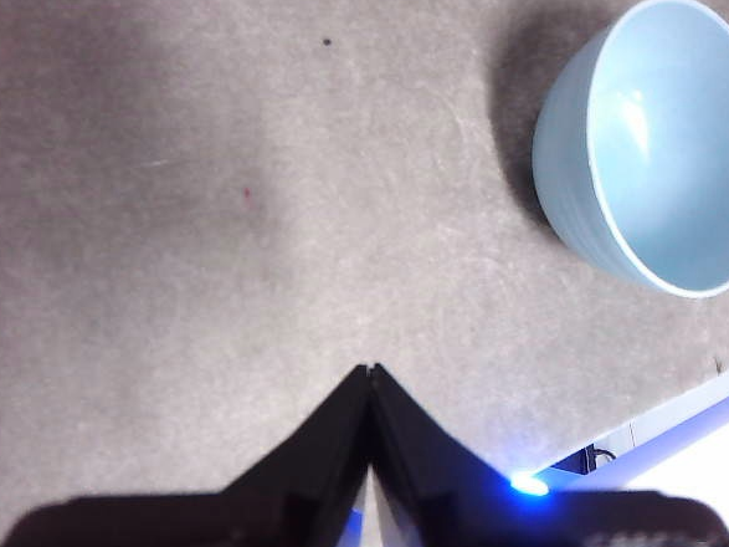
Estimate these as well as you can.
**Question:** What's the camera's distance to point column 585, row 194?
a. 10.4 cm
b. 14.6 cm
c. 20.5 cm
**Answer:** c

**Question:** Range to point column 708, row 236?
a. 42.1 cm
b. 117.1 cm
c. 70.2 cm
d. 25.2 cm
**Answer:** d

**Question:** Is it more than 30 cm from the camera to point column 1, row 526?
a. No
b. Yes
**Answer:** a

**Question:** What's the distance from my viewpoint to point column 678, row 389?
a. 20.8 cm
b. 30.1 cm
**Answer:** b

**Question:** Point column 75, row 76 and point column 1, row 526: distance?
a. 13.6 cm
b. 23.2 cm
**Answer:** a

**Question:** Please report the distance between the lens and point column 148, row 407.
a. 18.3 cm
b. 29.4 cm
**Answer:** a

